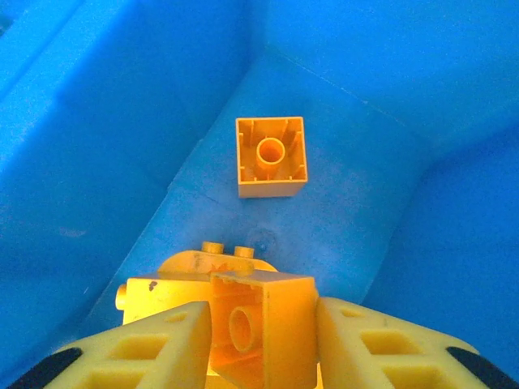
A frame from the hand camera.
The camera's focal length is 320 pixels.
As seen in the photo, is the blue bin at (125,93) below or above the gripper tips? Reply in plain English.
In the photo, the blue bin at (125,93) is above the gripper tips.
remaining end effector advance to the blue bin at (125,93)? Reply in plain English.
Approx. 1.4 inches.
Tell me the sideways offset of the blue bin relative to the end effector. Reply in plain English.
From here, 1.7 inches to the left.
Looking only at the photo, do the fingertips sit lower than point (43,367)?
No.
